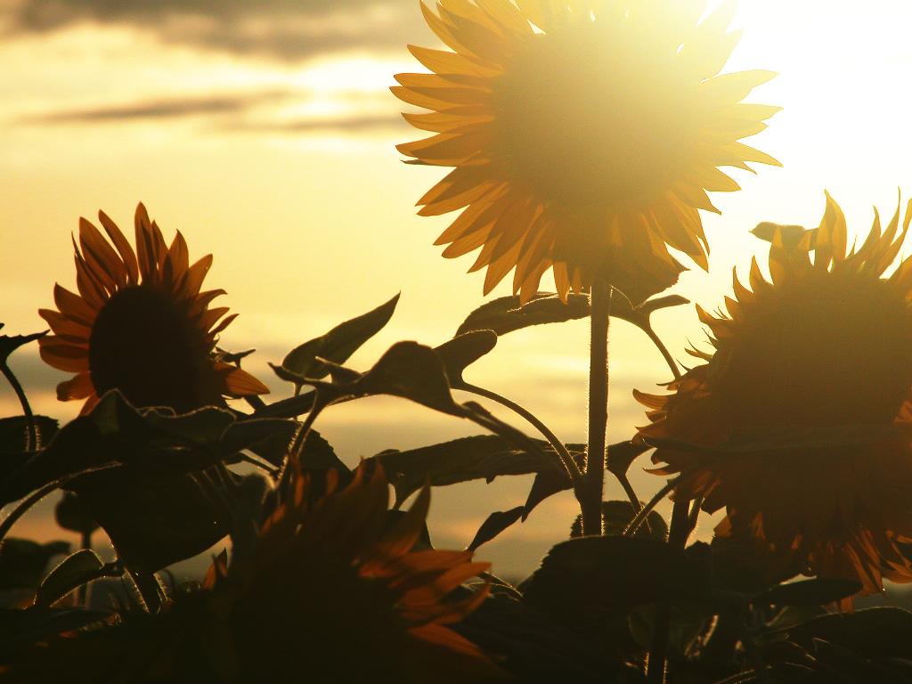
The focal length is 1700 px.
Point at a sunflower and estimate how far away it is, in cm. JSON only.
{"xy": [141, 323], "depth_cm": 124.4}
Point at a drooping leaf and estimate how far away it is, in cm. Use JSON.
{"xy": [557, 312], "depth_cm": 113.1}
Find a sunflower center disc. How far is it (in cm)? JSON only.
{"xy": [593, 117], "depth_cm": 107.8}
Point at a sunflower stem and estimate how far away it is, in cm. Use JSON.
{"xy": [598, 411], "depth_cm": 103.5}
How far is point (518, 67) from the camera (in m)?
1.098
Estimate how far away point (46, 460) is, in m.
0.863
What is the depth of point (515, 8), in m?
1.089
